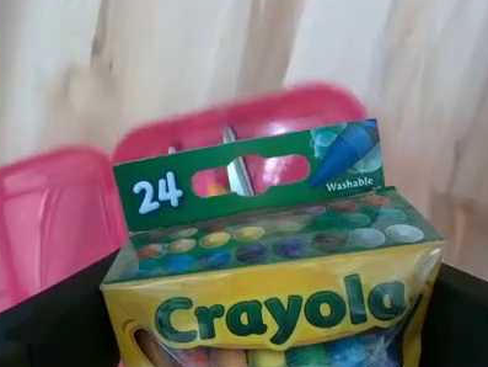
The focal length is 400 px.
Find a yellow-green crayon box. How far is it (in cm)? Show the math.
Location: (268, 285)
Edge pixels: (112, 266), (436, 266)
Span in pixels = 436 - 112 = 324 px
Physical span ≈ 6.7 cm
Depth = focal length · physical span / span in pixels = 400 · 6.7 / 324 = 8.3 cm
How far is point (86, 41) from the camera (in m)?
0.268
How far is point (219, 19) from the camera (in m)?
0.237
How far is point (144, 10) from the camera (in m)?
0.252
